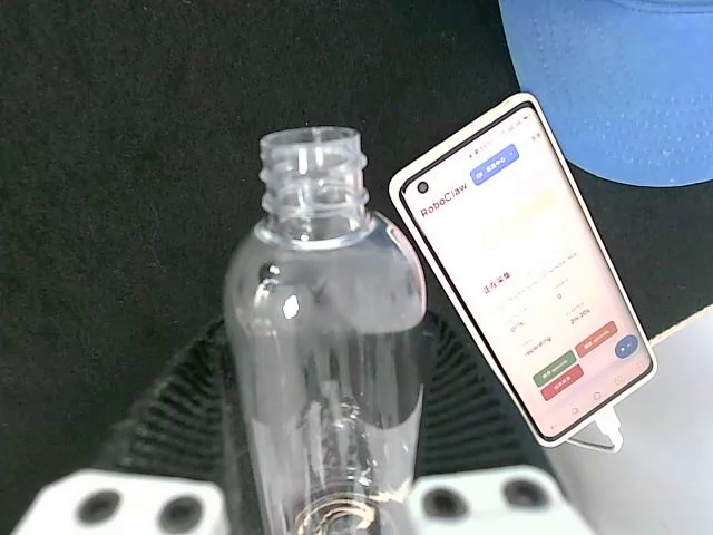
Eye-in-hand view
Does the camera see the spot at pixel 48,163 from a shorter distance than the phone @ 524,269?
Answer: Yes
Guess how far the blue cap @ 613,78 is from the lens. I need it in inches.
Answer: Around 8.2 inches
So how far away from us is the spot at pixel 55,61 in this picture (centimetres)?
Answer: Around 18.4 centimetres
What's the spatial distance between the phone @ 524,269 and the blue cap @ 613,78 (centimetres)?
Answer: Around 8.7 centimetres
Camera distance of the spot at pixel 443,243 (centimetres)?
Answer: Around 22.3 centimetres
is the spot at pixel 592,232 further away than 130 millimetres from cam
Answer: Yes
